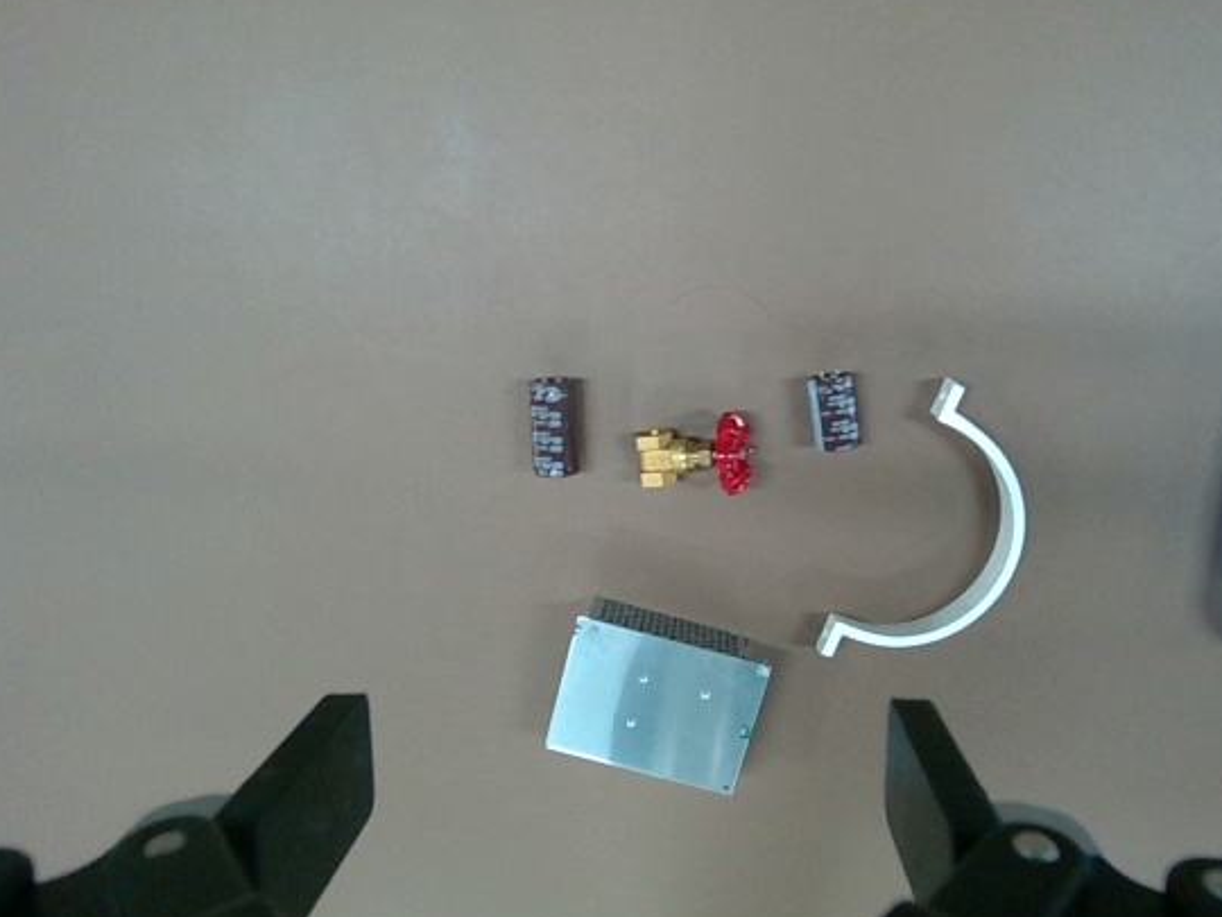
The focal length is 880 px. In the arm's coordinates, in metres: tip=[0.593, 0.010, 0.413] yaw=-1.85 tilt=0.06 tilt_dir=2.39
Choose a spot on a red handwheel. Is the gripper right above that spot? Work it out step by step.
Red handwheel: at (734, 449)
Spot straight below the gripper: (686, 420)
Gap right in the picture ≈ 0.031 m
Gap up in the picture ≈ -0.012 m
Picture right, in the arm's axes = (cos(yaw), sin(yaw)) = (cos(-1.85), sin(-1.85)) = (-0.276, -0.961)
Picture up, in the arm's axes = (-sin(yaw), cos(yaw)) = (0.961, -0.276)
Move = gap right × picture right + gap up × picture up = 0.031 × (-0.276, -0.961) + (-0.012) × (0.961, -0.276) = (-0.020, -0.026) m
New position = tip + move = (0.593, 0.010) + (-0.020, -0.026) = (0.573, -0.016) m
Distance to move = √((-0.020)² + (-0.026)²) = 0.033 m
Lined up (within 0.02 m)? 0.033 ≥ 0.02, so no
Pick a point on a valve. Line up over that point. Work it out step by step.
Valve: at (668, 456)
Spot straight below the gripper: (686, 420)
Gap right in the picture ≈ -0.010 m
Gap up in the picture ≈ -0.019 m
Picture right, in the arm's axes = (cos(yaw), sin(yaw)) = (cos(-1.85), sin(-1.85)) = (-0.276, -0.961)
Picture up, in the arm's axes = (-sin(yaw), cos(yaw)) = (0.961, -0.276)
Move = gap right × picture right + gap up × picture up = -0.010 × (-0.276, -0.961) + (-0.019) × (0.961, -0.276) = (-0.015, 0.015) m
New position = tip + move = (0.593, 0.010) + (-0.015, 0.015) = (0.578, 0.025) m
Distance to move = √((-0.015)² + 0.015²) = 0.021 m
Lined up before the move (within 0.02 m)? 0.021 ≥ 0.02, so no
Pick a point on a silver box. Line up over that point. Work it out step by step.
Silver box: at (659, 698)
Spot straight below the gripper: (686, 420)
Gap right in the picture ≈ -0.019 m
Gap up in the picture ≈ -0.179 m
Picture right, in the arm's axes = (cos(yaw), sin(yaw)) = (cos(-1.85), sin(-1.85)) = (-0.276, -0.961)
Picture up, in the arm's axes = (-sin(yaw), cos(yaw)) = (0.961, -0.276)
Move = gap right × picture right + gap up × picture up = -0.019 × (-0.276, -0.961) + (-0.179) × (0.961, -0.276) = (-0.167, 0.068) m
New position = tip + move = (0.593, 0.010) + (-0.167, 0.068) = (0.426, 0.078) m
Distance to move = √((-0.167)² + 0.068²) = 0.180 m
Lined up before the move (within 0.02 m)? 0.180 ≥ 0.02, so no
